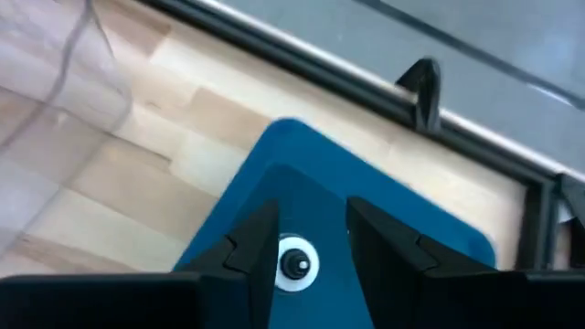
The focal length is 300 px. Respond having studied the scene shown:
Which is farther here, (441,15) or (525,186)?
(441,15)

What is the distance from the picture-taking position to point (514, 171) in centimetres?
28.8

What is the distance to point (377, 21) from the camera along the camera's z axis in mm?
1131

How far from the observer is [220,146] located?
26.4 centimetres

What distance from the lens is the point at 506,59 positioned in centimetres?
121.5

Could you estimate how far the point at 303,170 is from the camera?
0.880ft

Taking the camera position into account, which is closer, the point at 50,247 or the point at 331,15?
the point at 50,247

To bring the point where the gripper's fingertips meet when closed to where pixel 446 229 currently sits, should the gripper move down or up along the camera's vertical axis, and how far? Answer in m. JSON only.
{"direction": "down", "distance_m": 0.032}

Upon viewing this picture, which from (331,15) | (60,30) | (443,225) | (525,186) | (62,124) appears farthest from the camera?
(331,15)

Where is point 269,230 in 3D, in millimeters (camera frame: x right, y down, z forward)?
(-6, 18, 80)

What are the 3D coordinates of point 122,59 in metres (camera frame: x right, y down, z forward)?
(-0.156, -0.095, 0.272)

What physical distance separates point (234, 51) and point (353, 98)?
0.126m

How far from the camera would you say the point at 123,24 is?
0.283m

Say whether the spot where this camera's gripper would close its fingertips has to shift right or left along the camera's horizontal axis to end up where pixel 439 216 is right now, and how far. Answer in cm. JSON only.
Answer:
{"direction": "right", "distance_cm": 9.5}

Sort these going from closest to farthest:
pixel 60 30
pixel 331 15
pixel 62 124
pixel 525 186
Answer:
1. pixel 62 124
2. pixel 60 30
3. pixel 525 186
4. pixel 331 15

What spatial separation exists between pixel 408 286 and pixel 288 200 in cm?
20.0

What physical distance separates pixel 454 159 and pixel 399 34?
0.999 meters

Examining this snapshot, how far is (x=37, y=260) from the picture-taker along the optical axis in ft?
0.712

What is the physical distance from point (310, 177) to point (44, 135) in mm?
225

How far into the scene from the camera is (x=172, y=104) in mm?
268

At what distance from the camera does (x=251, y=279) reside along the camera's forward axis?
63 mm

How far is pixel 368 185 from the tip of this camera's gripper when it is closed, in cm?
12.7

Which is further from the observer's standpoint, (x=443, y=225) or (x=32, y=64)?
(x=32, y=64)

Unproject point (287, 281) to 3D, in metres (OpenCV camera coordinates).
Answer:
(-0.002, 0.060, 0.148)

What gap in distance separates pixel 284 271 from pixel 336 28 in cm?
109.0

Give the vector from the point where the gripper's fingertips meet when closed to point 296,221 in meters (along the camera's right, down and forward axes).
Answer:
(-0.006, 0.032, 0.147)

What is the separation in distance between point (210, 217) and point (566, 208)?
0.325m
